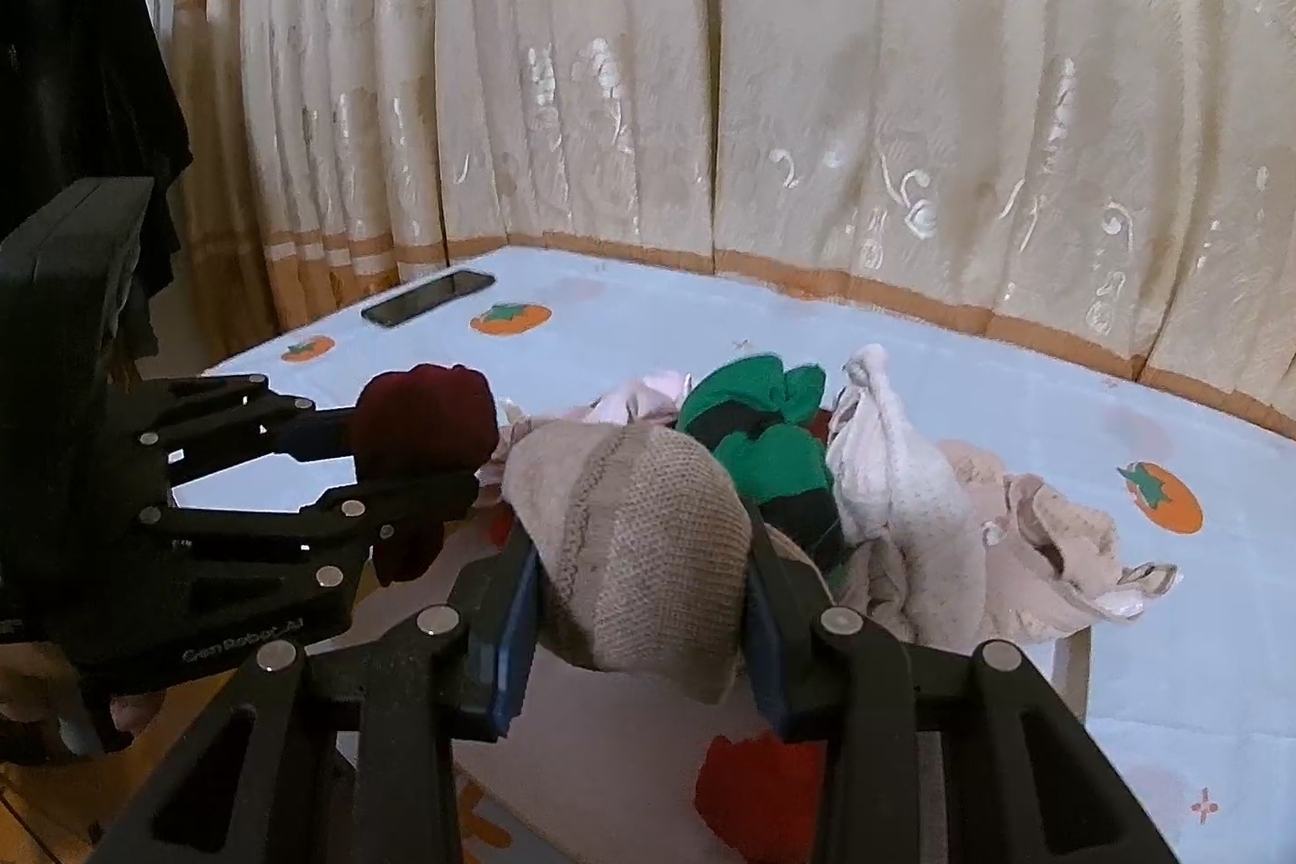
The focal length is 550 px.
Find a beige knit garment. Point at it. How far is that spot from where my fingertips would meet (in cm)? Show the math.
Where the fingertips would meet: at (639, 524), depth ≈ 12.9 cm
Beige knit garment: at (639, 529), depth ≈ 9.8 cm
Ahead = object depth − fingertip depth = 9.8 − 12.9 = -3.1 cm
Right of the fingertips ≈ 0.0 cm
Down from the fingertips ≈ -0.8 cm
Distance = √(ahead² + right² + down²) = √((-3.1)² + 0.0² + (-0.8)²) = 3.2 cm
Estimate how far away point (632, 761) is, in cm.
17.4
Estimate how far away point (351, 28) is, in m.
0.70
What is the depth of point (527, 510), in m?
0.11
